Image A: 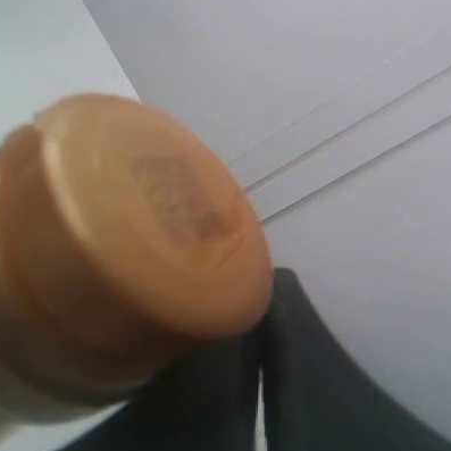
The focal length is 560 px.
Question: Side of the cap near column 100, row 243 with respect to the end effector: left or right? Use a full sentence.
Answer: To bring the tool in line with the cap near column 100, row 243, nudge it left.

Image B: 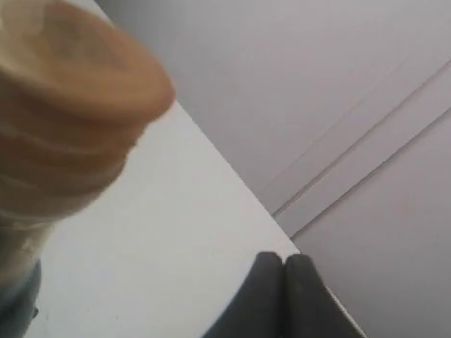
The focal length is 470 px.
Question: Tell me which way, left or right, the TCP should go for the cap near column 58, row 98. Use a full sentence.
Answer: To reach the cap near column 58, row 98, the hand has to go left.

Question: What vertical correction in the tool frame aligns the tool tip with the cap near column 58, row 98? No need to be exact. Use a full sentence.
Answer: According to the wrist camera, the cap near column 58, row 98 sits relative to the claw's center line at 5 cm up.

